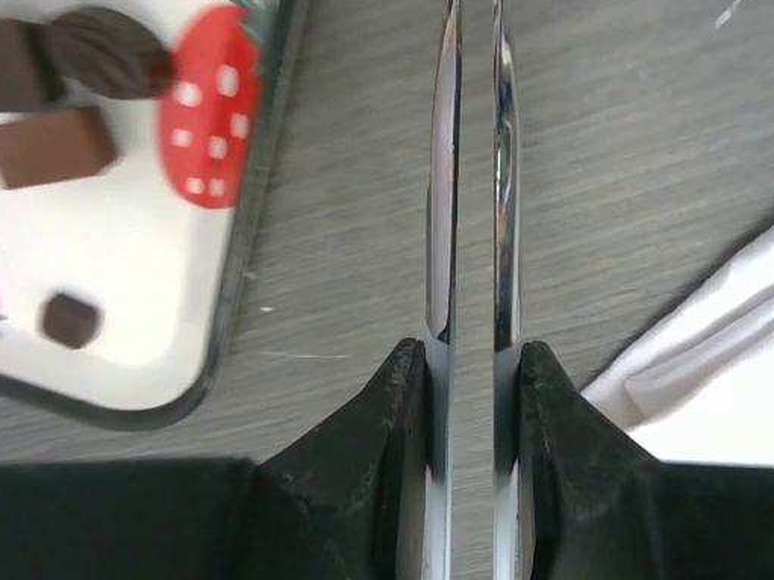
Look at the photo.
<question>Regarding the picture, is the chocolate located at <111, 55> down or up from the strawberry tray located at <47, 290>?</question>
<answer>up</answer>
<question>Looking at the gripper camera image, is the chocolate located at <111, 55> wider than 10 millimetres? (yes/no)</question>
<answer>Yes</answer>
